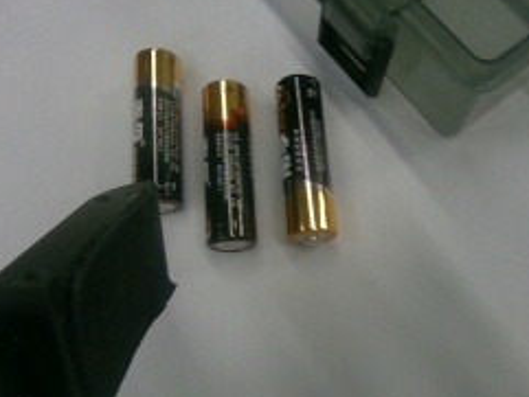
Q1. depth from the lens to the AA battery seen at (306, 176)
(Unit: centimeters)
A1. 13.3

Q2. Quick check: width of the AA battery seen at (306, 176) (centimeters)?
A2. 1.3

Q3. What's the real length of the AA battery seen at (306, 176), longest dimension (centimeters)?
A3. 5.0

